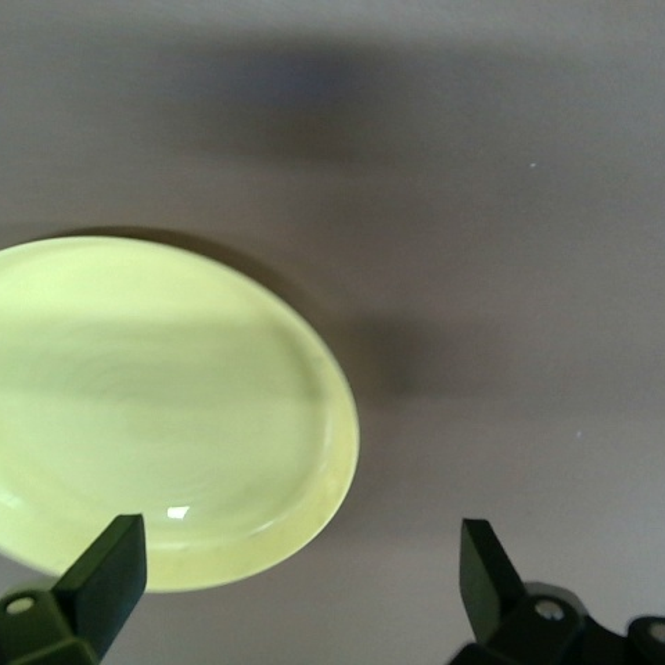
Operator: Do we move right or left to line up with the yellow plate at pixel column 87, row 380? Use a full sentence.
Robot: To line up with the yellow plate, the gripper must shift left.
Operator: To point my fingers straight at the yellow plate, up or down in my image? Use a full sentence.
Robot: For pointing at the yellow plate, the required shift in the wrist image is up.
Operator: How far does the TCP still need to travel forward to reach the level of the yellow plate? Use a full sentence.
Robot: The remaining forward travel before the fingers are even with the yellow plate is 2.7 inches.
